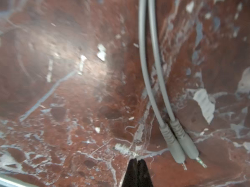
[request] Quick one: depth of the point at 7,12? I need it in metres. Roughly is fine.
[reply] About 0.08 metres from the camera.
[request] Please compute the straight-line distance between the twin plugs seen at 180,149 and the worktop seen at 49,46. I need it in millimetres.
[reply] Estimated: 113 millimetres.
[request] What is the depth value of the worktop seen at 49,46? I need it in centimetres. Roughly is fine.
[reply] About 8 centimetres.
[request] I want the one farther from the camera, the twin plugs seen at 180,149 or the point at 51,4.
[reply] The twin plugs seen at 180,149 sits farther back.
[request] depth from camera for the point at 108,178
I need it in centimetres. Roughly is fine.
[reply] 14 centimetres, roughly.
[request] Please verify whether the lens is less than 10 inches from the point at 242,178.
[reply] yes
